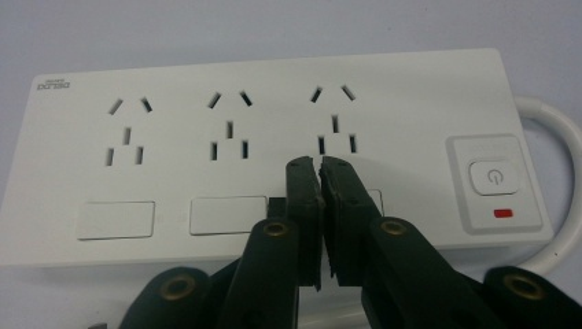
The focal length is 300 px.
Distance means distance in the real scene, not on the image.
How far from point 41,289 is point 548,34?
0.28m

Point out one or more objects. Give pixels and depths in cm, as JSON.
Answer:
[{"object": "power button", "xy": [492, 177], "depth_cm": 11.3}]

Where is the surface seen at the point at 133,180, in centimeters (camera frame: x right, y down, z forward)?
(-6.3, 0.7, 12.0)

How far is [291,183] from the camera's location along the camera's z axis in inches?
3.34

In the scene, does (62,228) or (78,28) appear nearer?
(62,228)

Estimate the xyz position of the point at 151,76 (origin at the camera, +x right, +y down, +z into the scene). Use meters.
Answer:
(-0.063, -0.040, 0.135)

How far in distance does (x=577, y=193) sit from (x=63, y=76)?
23.8 centimetres

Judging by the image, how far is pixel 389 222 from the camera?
0.07 meters

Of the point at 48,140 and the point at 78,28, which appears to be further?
the point at 78,28

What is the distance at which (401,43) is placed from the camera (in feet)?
0.54

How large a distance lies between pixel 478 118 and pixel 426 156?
0.095 feet

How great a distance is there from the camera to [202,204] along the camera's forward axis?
115 millimetres

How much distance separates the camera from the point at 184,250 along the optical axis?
11.1 centimetres

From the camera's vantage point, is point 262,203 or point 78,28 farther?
point 78,28

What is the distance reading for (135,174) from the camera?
0.12 metres

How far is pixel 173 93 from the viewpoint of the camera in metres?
0.13

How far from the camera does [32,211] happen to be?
11.8 cm

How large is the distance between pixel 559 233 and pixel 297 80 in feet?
0.43
